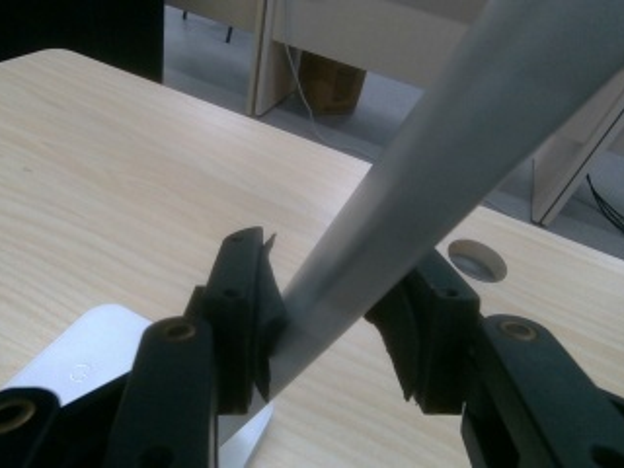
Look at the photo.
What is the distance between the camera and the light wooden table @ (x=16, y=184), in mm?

319

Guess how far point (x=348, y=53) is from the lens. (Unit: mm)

1484

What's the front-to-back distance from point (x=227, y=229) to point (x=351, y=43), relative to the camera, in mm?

1131

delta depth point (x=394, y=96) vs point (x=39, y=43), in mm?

1285

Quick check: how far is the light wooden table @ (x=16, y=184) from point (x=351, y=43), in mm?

1347

